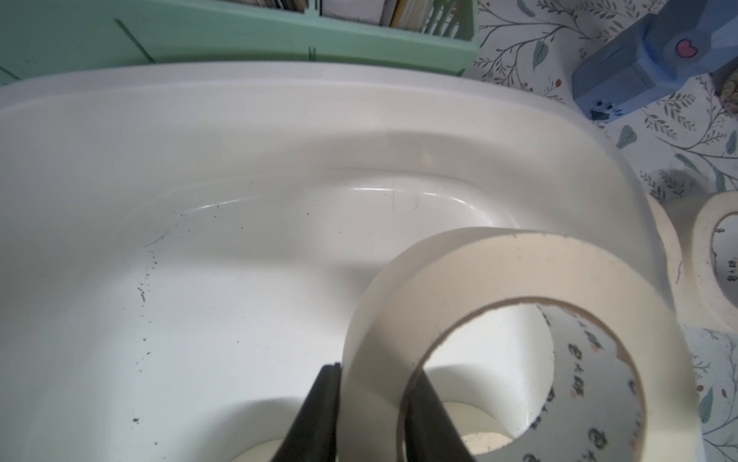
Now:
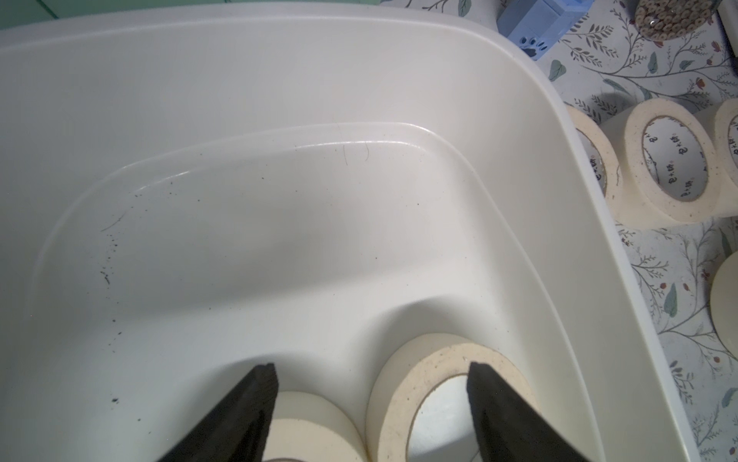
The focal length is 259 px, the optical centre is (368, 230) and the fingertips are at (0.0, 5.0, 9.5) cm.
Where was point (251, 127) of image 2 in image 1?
[308, 165]
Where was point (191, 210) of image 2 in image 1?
[234, 238]
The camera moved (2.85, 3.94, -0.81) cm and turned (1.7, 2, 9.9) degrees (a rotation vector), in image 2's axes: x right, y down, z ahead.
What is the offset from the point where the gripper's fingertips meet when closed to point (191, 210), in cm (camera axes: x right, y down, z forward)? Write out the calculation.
Same point in image 1: (234, 238)
Lens distortion: small
With the camera's turn undone = (234, 238) rotated by (-1.7, -2, -9.9) degrees = (226, 270)
Disparity in y = 270 − 210 = 60 px
Pixels from centre = 270 − 230 = 40 px
Depth = (focal length × move down − pixels from centre × move ahead) ÷ disparity = (259 × 3.94 − 40 × (-0.81)) ÷ 60 = (1020.46 − (-32.4)) ÷ 60 = 1052.86 ÷ 60 = 17.5 cm
Right of the camera = (x − centre x) × depth ÷ focal length = (191 − 368) × 17.5 ÷ 259 = -12.0 cm
Down from the camera = (y − centre y) × depth ÷ focal length = (210 − 230) × 17.5 ÷ 259 = -1.4 cm
Offset = (right, down, depth) − fingertips = (-12.0, -1.4, 17.5) − (0.0, 5.0, 9.5) = (-12.0, -6.4, 8.0) cm
Between the fingers? no
